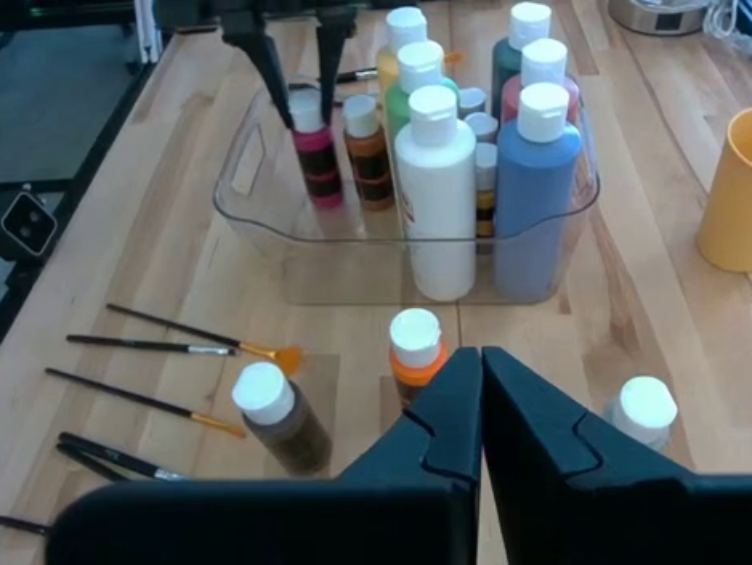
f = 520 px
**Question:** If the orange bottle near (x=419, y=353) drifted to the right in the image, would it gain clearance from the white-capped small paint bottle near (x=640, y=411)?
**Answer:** no

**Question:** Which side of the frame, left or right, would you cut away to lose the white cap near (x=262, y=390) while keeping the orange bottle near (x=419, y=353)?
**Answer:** left

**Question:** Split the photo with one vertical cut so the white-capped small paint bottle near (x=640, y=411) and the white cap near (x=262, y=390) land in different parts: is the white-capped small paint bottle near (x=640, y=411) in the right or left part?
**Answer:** right

